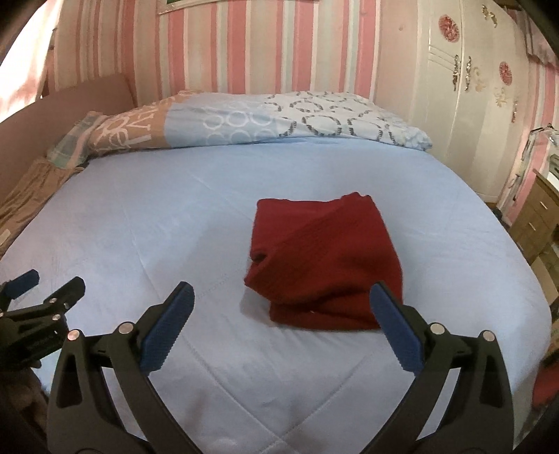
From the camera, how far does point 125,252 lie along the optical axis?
363 millimetres

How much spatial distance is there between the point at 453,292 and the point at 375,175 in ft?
1.474

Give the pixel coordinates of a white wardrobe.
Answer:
(471,87)

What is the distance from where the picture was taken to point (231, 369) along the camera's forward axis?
0.723ft

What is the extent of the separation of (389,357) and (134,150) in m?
1.217

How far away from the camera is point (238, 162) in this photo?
0.683 m

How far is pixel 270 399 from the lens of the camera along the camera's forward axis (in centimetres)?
19.4

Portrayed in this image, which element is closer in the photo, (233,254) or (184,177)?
(233,254)

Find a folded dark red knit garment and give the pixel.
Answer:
[325,262]

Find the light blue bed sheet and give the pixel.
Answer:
(157,227)

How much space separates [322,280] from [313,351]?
0.097 meters

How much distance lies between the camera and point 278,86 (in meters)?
1.498

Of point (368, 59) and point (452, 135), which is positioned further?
point (368, 59)

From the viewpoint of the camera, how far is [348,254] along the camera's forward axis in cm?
29.4

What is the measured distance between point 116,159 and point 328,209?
1.017 metres

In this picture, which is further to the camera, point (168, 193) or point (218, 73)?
point (218, 73)

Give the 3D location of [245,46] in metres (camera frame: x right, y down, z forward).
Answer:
(-0.274, -1.400, 1.260)

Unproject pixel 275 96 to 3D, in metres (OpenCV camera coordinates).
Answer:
(-0.023, -0.666, 0.995)

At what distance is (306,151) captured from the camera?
0.772m

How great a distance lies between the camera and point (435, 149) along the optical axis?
117.1 cm
